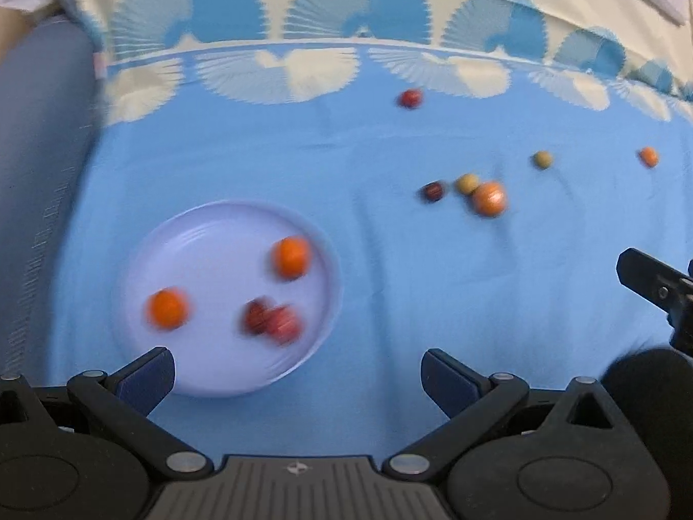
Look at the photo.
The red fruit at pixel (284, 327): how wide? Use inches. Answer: 1.1 inches
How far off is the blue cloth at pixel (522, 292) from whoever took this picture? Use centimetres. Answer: 33.9 centimetres
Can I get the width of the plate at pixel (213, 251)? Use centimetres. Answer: 19.8 centimetres
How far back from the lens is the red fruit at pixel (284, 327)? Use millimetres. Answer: 303 millimetres
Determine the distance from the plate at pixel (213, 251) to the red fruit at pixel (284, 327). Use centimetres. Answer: 11.5 centimetres
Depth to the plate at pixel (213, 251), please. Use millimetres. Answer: 367 millimetres
